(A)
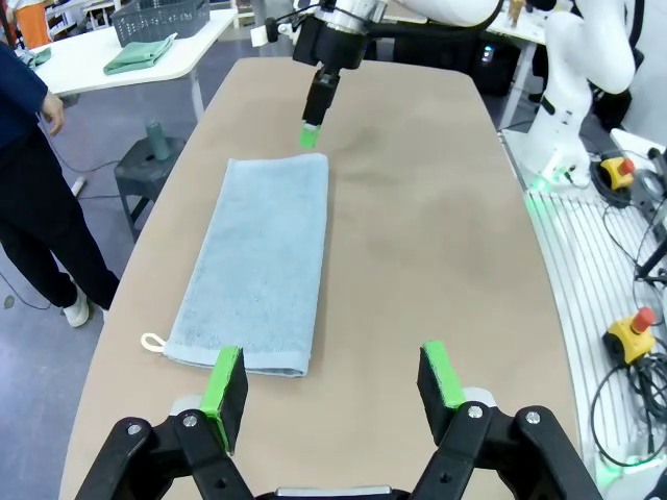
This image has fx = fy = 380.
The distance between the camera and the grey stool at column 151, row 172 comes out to 1281 mm.
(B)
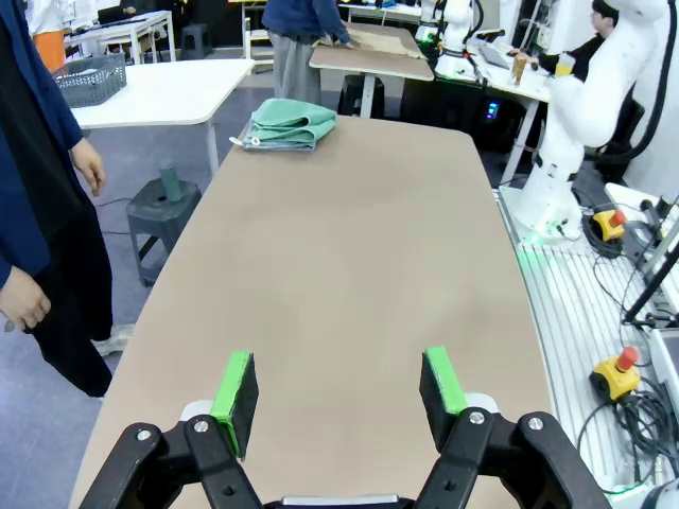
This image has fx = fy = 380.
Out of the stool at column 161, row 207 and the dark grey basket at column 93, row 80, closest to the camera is the dark grey basket.
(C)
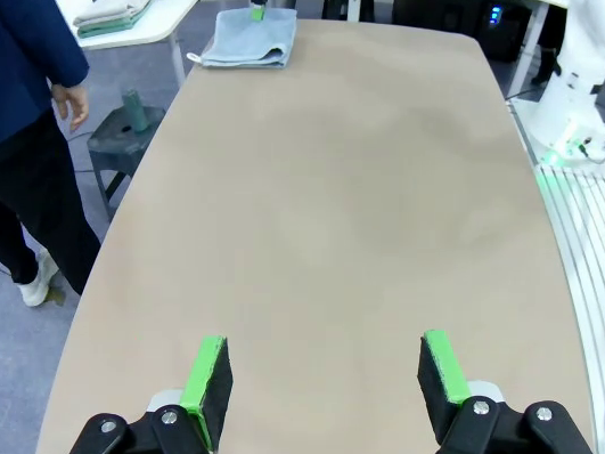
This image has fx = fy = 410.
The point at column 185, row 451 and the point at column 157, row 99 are 2411 mm apart.
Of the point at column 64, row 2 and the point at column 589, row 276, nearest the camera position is the point at column 589, row 276.
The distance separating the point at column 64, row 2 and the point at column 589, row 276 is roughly 1719 mm.
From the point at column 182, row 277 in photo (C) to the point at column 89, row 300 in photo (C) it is 121 mm.
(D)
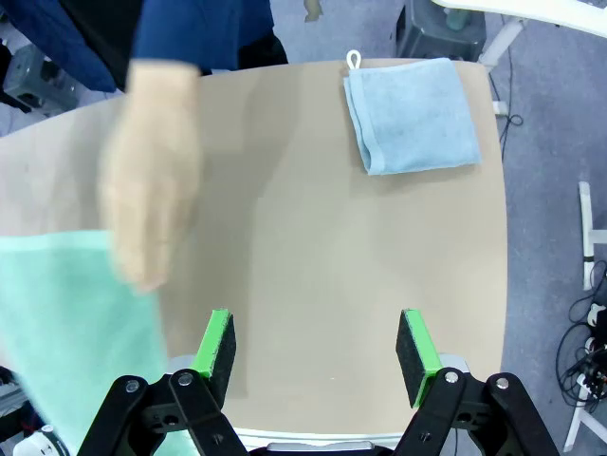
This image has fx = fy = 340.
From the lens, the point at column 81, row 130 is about 562 mm away.
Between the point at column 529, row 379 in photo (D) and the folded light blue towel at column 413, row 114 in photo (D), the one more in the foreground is the folded light blue towel at column 413, row 114 in photo (D).
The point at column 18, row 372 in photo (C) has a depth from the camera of 1239 mm.
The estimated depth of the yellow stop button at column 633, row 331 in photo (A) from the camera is 516 mm.
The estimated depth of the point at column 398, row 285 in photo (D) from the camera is 484 mm.
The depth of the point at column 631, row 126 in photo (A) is 2203 mm.
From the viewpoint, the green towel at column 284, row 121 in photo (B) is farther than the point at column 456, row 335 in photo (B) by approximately 329 mm.
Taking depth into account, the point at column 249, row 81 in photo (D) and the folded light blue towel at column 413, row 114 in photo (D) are 263 mm apart.
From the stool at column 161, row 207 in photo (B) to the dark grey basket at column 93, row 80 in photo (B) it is 573 mm.
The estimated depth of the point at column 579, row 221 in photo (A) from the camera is 758 mm.
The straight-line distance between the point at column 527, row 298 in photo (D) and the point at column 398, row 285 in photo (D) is 1172 mm.
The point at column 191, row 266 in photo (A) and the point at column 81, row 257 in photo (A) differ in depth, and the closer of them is the point at column 191, row 266 in photo (A).
